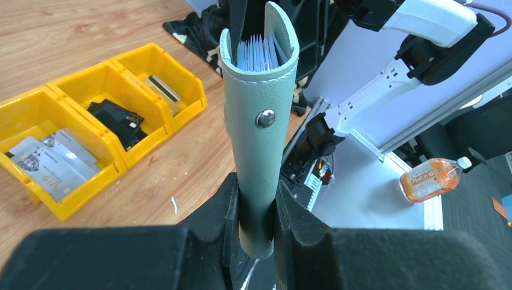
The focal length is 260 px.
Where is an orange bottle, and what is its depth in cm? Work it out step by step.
Pixel: (432, 178)
Edges: (430, 160), (442, 193)
Apparent size = sqrt((442 - 430)**2 + (193 - 160)**2) = 35 px
Real size ~ 10.5 cm
Depth = focal length * real size / apparent size = 260 * 10.5 / 35 = 78.0 cm
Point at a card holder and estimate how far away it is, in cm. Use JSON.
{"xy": [258, 90], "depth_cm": 7.5}
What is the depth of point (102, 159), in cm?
44.8
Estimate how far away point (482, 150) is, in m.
2.082
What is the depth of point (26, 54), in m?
0.504
